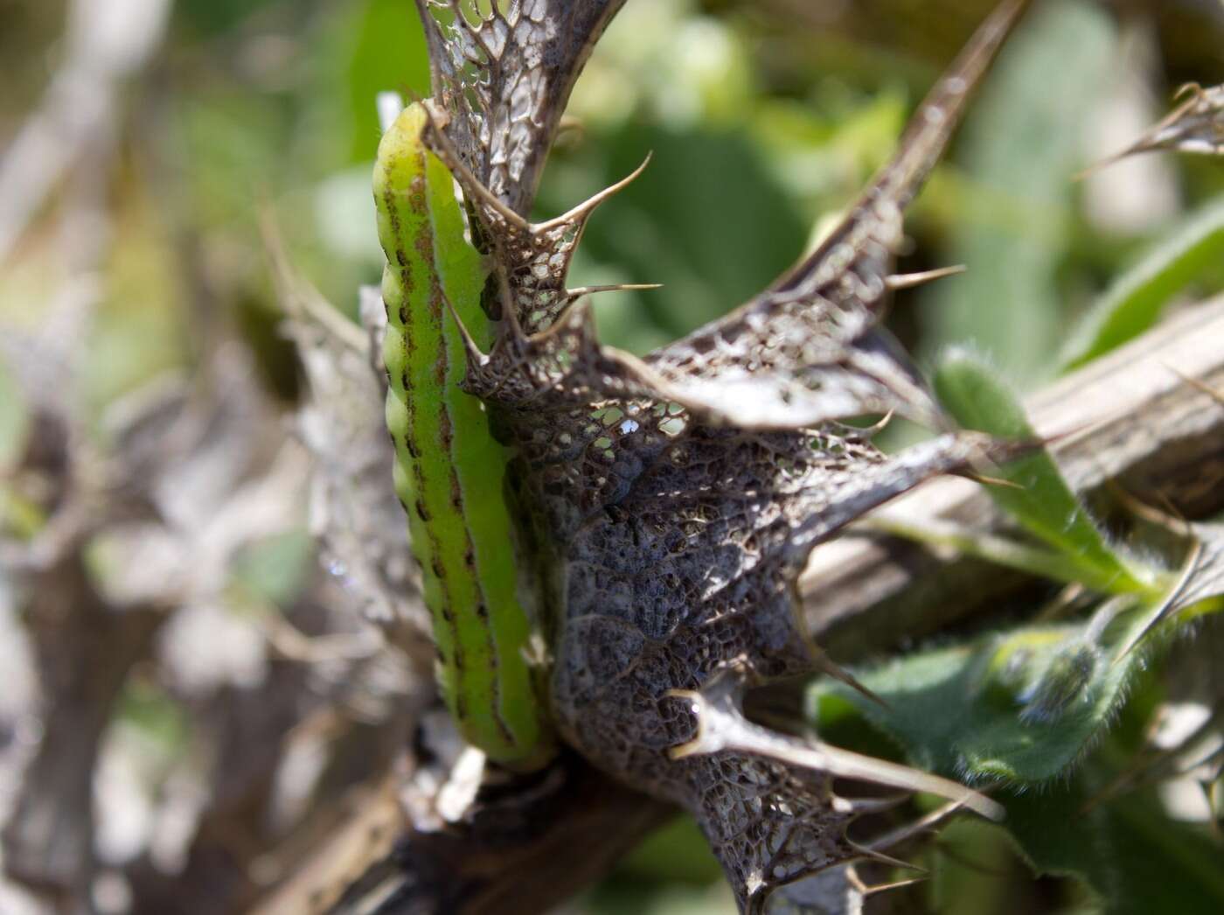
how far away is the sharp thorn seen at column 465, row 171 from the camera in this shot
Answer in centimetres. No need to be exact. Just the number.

7

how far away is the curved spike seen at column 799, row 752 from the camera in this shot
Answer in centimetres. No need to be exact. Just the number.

7

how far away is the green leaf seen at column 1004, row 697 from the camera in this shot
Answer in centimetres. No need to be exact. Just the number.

9

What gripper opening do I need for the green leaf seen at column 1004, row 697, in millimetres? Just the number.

7

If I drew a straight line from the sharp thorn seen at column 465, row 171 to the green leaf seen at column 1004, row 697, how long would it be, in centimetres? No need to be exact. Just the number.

4

